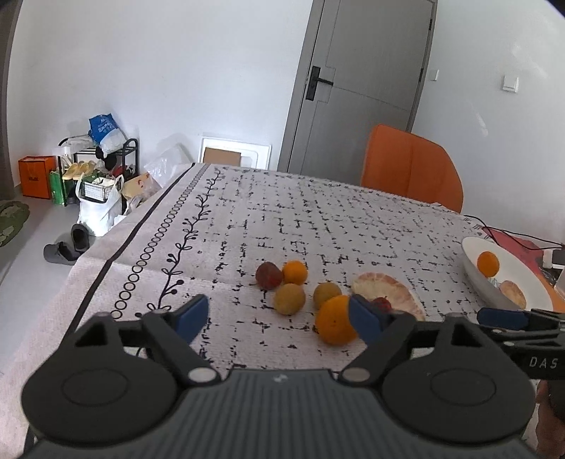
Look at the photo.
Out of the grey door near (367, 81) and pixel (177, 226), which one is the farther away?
the grey door near (367, 81)
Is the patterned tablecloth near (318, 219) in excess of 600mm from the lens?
no
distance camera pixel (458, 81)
1091mm
